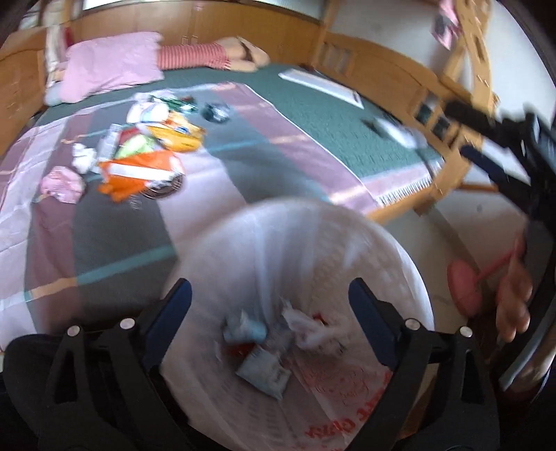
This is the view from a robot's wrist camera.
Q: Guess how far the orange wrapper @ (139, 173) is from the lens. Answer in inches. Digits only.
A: 11.3
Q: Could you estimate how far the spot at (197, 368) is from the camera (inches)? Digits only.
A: 6.5
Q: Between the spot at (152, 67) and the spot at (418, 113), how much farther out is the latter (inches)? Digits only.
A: 11.5
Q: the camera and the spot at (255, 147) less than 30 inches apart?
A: yes
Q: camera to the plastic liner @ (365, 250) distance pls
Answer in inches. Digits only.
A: 10.1
